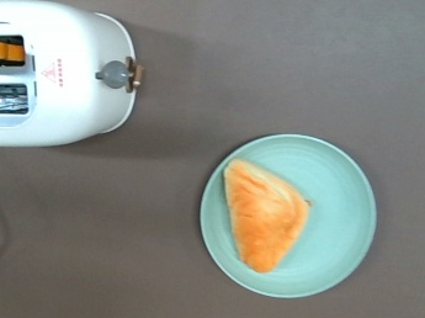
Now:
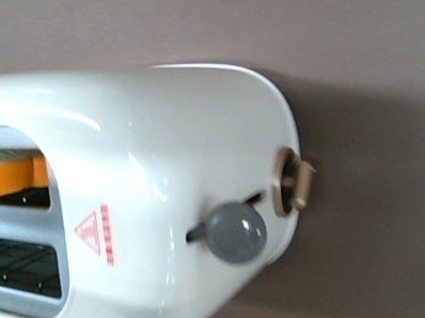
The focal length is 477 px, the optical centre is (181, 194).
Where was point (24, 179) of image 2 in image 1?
[5, 52]
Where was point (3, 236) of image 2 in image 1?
out of view
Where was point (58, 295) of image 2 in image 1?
[25, 111]
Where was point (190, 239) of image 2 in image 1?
[97, 78]
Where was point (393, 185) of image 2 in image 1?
[181, 81]
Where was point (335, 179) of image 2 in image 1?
[153, 79]
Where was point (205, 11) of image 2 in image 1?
out of view
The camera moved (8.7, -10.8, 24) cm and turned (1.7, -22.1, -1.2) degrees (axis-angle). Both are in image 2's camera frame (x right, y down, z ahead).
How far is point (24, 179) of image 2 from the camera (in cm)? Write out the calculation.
Match in image 1: (5, 52)
Lens distortion: small
Without the rotation = (5, 52) rotated by (-1.7, 22.1, 1.2) degrees = (200, 74)
Shift in x = 200 - 24 = 176 px
Pixels from centre = 200 - 181 = 19 px
Depth = (focal length * move right - pixels from centre * move ahead) / shift = (477 * 8.7 - 19 * 24) / 176 = (4149.9 - 456) / 176 = 3693.9 / 176 = 21.0 cm
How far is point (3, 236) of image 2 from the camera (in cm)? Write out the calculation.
Match in image 1: out of view, so can't triangulate
Estimated depth ≈ 22.1 cm
